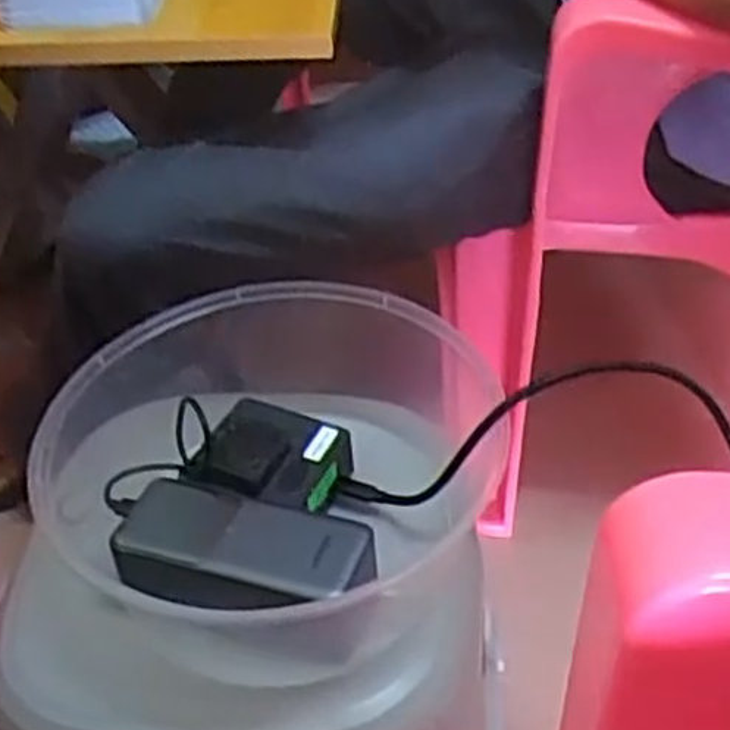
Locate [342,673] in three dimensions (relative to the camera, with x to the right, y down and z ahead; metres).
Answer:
(-0.011, 0.155, 0.527)

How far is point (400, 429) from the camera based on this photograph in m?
0.657

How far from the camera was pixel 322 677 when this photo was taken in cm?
52.5

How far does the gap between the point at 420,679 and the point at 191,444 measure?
195 millimetres

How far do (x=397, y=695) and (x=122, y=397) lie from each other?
1.805ft

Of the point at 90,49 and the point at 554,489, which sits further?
the point at 554,489

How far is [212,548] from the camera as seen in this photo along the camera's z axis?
1.744 ft

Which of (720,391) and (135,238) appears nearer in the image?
(135,238)

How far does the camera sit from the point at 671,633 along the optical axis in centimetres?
32.3

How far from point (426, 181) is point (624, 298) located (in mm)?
349

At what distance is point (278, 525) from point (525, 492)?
514 millimetres

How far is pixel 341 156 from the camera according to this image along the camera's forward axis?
687mm

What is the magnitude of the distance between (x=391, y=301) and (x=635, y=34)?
22.7 centimetres

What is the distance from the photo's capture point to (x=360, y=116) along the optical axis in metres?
0.719

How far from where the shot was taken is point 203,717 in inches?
20.35

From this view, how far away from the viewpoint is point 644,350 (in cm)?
100.3

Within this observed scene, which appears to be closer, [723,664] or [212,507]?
[723,664]

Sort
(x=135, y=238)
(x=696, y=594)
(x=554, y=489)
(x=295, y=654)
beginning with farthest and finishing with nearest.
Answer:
(x=554, y=489) > (x=135, y=238) > (x=295, y=654) > (x=696, y=594)

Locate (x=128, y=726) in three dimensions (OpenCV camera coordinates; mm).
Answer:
(-115, 176, 520)

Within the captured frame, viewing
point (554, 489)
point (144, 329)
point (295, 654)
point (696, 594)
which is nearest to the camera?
point (696, 594)

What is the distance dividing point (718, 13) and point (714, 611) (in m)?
0.418

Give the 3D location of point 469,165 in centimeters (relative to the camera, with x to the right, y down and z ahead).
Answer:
(7.0, -13.4, 68.5)

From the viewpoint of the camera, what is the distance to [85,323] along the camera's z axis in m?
0.707
